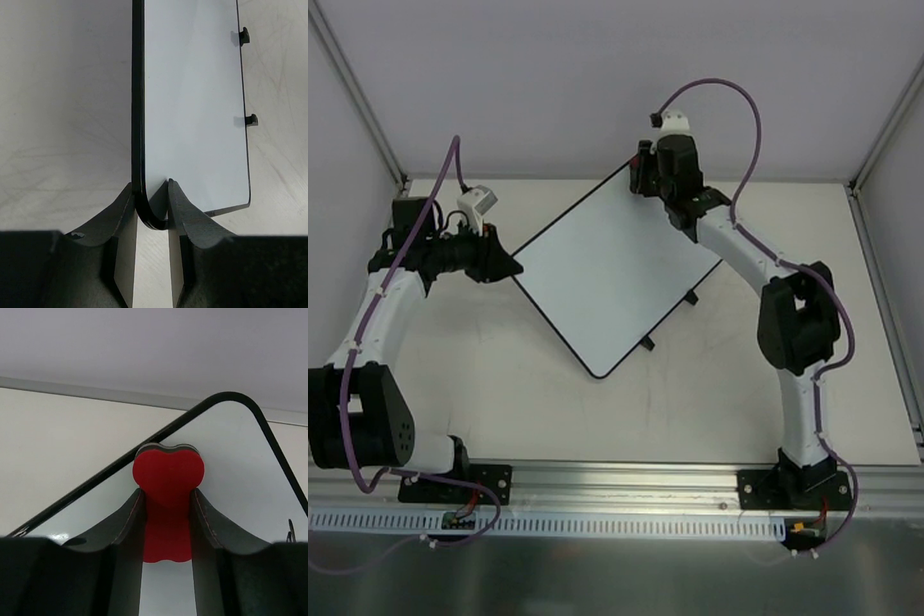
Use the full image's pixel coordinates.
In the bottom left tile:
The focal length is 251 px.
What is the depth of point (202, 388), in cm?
39.4
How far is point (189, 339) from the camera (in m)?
0.310
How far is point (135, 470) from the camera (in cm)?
13.5
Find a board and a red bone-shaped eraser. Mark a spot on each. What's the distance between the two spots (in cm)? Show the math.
Board: at (232, 475), depth ≈ 17.3 cm
Red bone-shaped eraser: at (167, 478), depth ≈ 13.8 cm
Difference across the image ≈ 4.5 cm
Depth difference = 17.3 - 13.8 = 3.5 cm
Total distance = sqrt(difference across the image^2 + depth difference^2) = sqrt(4.5^2 + 3.5^2) = 5.7 cm
